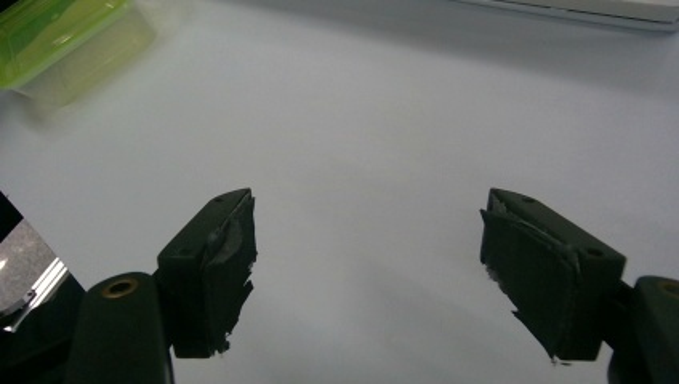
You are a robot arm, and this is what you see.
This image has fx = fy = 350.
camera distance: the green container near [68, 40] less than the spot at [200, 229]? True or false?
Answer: False.
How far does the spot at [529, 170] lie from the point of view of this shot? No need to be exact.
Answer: 18cm.
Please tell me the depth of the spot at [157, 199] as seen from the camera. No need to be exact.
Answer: 25cm.
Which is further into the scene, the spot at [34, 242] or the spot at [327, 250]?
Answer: The spot at [34, 242].
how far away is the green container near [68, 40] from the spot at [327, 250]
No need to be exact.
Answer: 34cm.
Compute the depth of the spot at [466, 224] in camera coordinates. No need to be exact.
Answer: 18cm.
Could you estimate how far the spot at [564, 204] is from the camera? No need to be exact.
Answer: 17cm.
